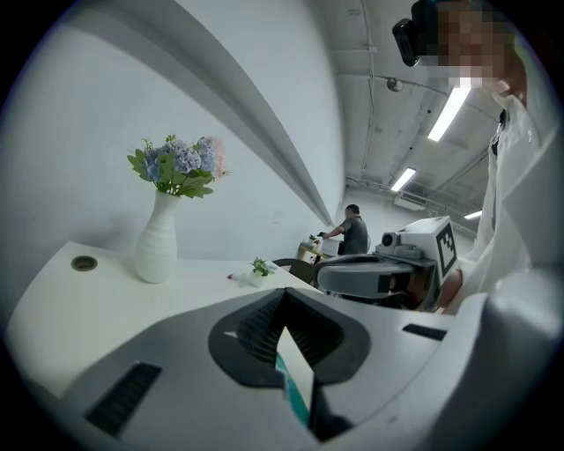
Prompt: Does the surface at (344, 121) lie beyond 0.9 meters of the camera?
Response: Yep.

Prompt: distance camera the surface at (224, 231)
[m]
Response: 0.709 meters.

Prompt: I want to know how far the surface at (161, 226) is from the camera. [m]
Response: 0.216 meters.

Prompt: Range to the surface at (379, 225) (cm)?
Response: 409.7 centimeters.

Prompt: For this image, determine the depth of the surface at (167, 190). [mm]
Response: 207 millimeters.

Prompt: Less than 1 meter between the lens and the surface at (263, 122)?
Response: Yep.

